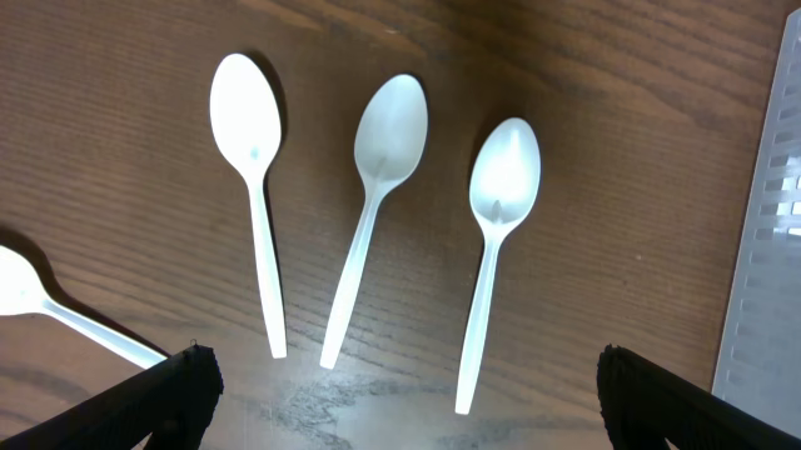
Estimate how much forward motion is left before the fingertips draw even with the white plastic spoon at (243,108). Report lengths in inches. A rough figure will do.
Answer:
6 in
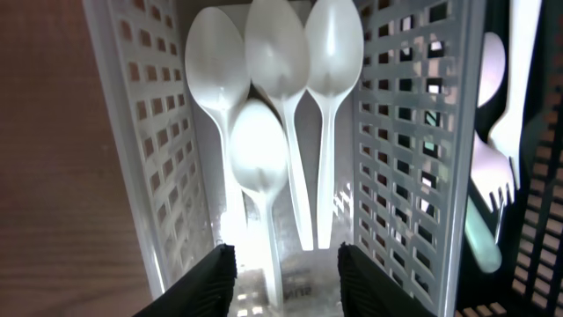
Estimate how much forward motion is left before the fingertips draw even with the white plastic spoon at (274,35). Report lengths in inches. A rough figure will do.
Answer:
4 in
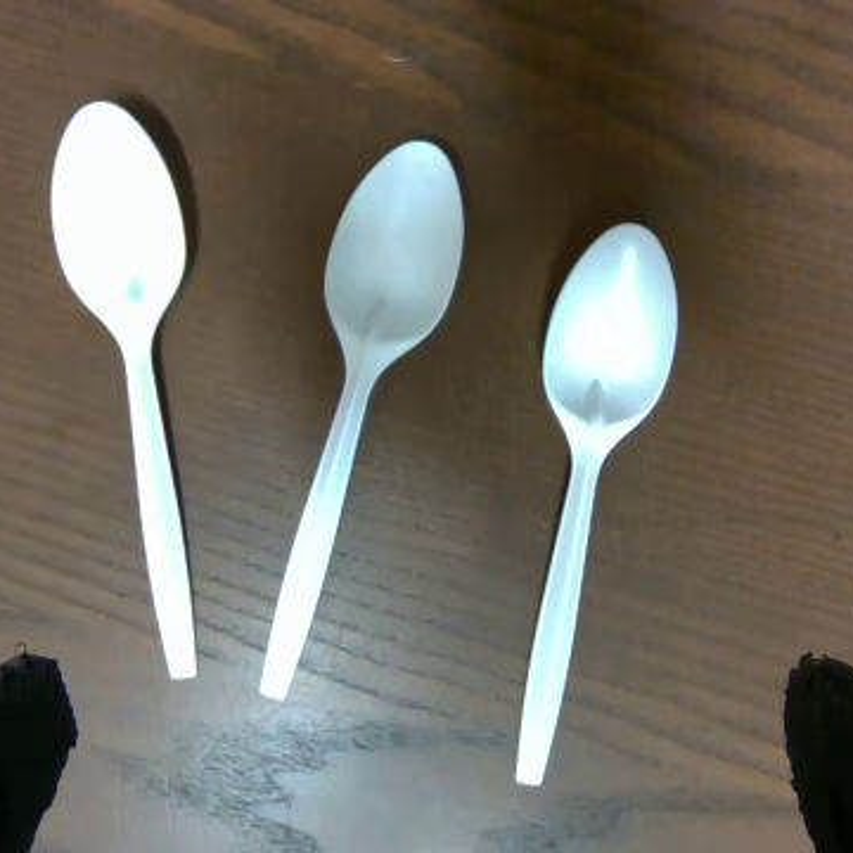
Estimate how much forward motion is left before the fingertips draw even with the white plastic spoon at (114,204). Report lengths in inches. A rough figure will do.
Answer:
6 in
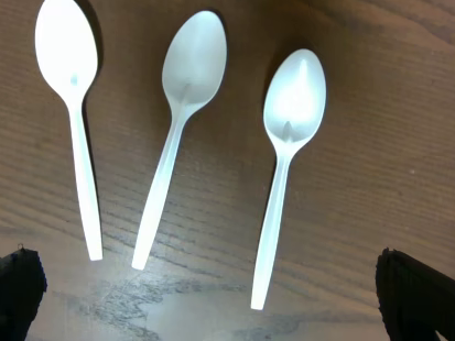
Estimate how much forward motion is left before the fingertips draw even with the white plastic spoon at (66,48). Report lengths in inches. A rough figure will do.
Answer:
6 in
